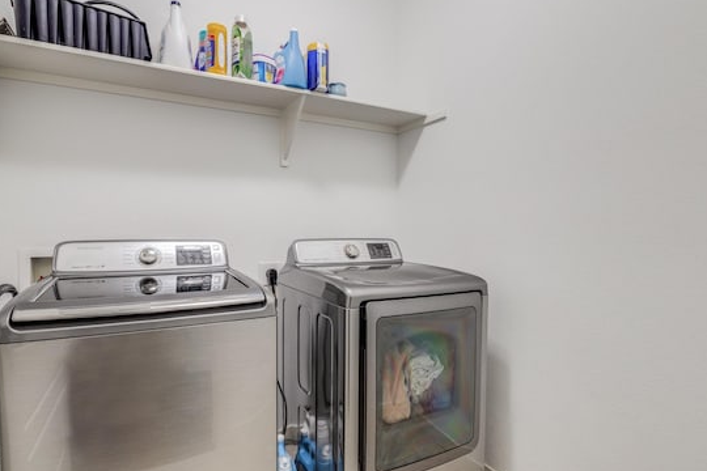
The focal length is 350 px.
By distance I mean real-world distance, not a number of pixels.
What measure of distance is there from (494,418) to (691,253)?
0.96 m

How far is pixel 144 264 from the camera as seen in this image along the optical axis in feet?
3.91

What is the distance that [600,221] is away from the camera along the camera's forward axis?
47.5 inches

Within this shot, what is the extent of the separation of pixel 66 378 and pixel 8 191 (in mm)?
935

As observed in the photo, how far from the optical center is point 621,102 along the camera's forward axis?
1144 mm

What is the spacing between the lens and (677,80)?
3.36ft

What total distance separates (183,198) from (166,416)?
0.96 metres

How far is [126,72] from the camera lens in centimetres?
124

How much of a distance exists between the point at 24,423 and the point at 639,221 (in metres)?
1.65

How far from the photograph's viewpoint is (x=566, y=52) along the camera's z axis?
128cm

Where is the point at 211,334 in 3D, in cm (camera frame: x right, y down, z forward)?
(-36, 25, 87)

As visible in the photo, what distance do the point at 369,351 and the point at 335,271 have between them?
0.37m

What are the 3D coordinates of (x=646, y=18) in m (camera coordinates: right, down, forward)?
(0.86, -0.64, 1.08)

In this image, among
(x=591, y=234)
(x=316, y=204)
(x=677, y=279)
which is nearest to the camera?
(x=677, y=279)

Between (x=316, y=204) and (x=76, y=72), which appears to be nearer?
(x=76, y=72)

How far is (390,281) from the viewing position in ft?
3.99

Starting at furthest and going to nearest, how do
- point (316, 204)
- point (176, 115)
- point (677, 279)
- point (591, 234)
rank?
1. point (316, 204)
2. point (176, 115)
3. point (591, 234)
4. point (677, 279)

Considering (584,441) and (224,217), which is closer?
(584,441)

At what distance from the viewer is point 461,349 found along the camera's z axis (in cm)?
139

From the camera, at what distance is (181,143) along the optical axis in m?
1.51

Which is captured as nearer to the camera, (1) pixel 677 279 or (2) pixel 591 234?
(1) pixel 677 279

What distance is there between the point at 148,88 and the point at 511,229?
1.62 meters

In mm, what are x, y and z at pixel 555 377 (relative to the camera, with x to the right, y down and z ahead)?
(719, 507, 1352)
